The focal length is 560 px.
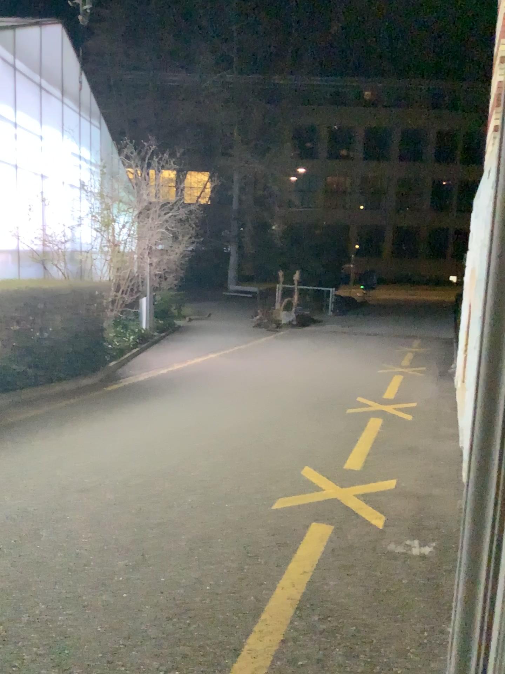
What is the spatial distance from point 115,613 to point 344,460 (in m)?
2.68

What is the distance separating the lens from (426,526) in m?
3.79

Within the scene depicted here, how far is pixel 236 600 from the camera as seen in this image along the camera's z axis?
293 centimetres

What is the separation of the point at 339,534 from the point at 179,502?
47.5 inches

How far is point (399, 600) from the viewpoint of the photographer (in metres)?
2.93

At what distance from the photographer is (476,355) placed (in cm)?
90

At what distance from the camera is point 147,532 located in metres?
3.65

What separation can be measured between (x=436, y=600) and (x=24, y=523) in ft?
8.58

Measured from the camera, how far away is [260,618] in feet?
9.12

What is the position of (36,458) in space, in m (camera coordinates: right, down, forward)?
(-1.91, 1.14, 4.95)

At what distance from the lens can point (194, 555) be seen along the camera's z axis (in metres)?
3.37

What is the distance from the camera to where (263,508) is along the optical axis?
13.4 feet

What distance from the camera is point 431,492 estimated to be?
4.35 metres

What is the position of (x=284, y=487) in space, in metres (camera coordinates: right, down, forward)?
(0.26, 1.25, 4.44)

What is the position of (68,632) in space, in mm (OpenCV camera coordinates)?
(-868, 1432, 2643)
